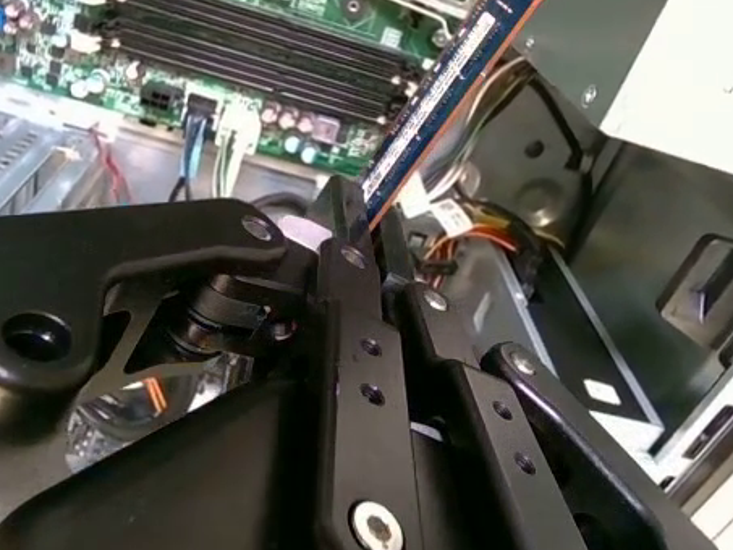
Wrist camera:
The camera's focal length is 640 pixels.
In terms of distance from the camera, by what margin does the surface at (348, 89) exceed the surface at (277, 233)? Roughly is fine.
7 inches
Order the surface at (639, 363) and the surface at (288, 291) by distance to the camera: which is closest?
the surface at (288, 291)
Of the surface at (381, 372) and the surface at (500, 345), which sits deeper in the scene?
the surface at (500, 345)
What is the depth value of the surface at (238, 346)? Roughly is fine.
4 inches
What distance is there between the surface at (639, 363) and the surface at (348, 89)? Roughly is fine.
7 inches
